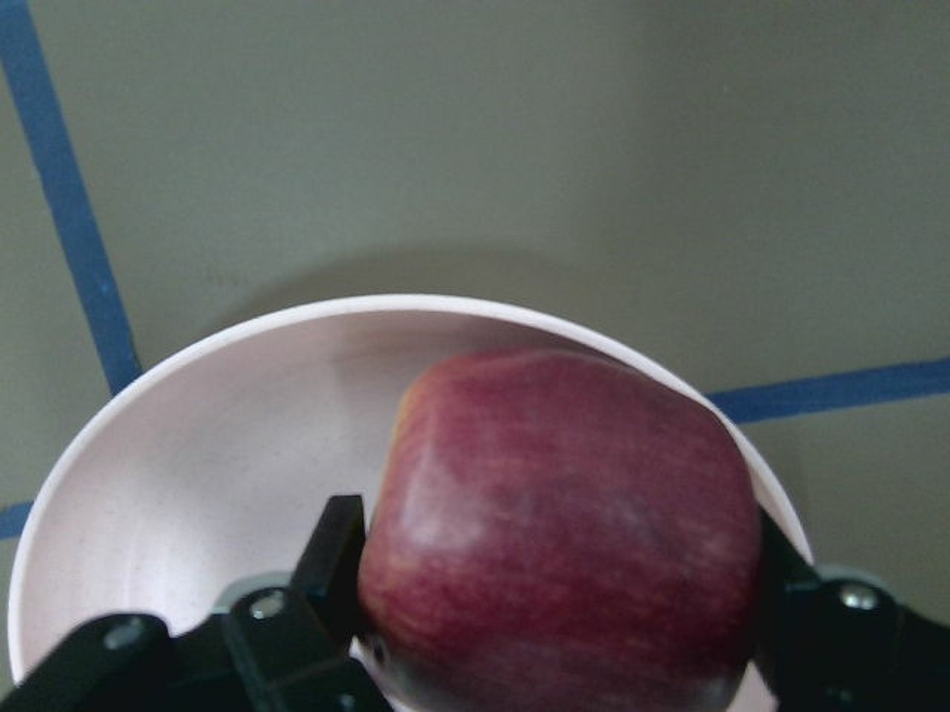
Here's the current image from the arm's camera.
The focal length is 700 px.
As the image shows it, is the apple left or right of the bowl at (193, 488)?

right

Can you tell me whether moving the gripper 2.6 cm forward would bring its fingertips beyond the bowl at (193, 488)? Yes or no?

yes

To reach the bowl at (193, 488), which is stationary, would the apple move closer to the camera or farther from the camera?

farther

